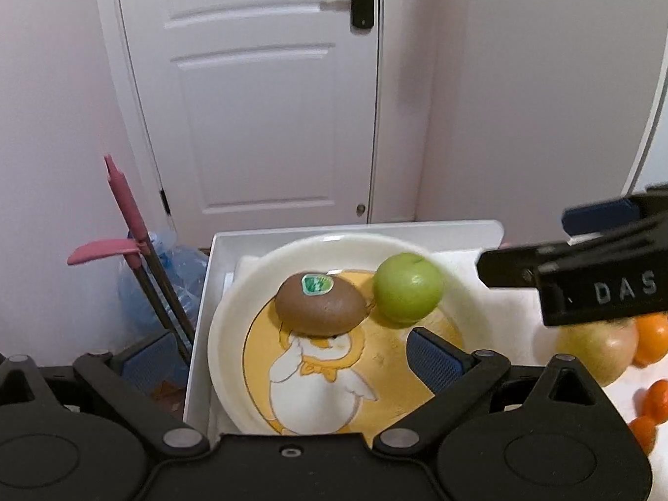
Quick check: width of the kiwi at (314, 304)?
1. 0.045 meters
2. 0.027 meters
1
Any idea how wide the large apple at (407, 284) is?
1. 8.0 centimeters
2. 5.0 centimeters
2
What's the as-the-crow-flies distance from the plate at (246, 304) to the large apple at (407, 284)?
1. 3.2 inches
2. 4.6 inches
2
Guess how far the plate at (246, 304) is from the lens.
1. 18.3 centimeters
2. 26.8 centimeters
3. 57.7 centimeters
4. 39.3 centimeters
2
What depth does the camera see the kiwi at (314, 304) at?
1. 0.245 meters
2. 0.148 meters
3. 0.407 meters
1
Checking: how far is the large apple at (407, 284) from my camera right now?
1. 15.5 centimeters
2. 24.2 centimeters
2
